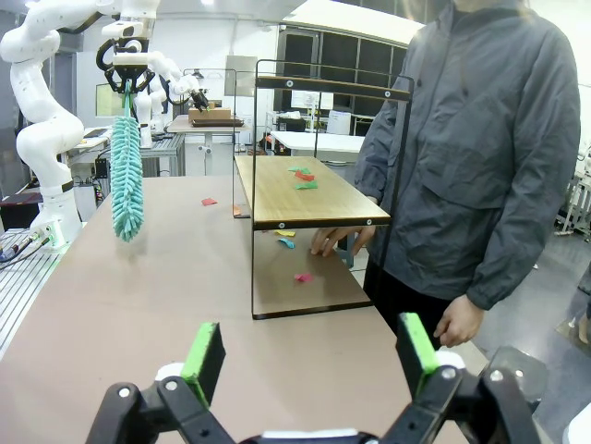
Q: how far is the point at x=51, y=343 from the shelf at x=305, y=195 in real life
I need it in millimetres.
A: 467
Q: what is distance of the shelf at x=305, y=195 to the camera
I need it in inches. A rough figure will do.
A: 21
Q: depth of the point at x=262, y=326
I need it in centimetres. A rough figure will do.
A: 48
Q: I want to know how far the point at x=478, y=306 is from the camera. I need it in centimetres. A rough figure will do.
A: 47
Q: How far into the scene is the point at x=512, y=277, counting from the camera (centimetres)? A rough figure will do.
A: 44
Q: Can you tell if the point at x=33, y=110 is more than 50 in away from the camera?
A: No.
